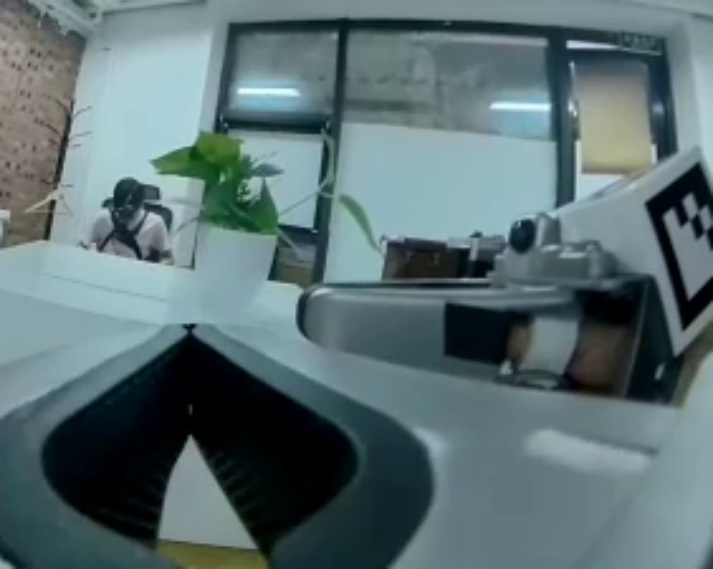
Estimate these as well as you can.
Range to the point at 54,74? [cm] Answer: 209.7
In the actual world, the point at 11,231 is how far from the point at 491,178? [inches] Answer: 141.3
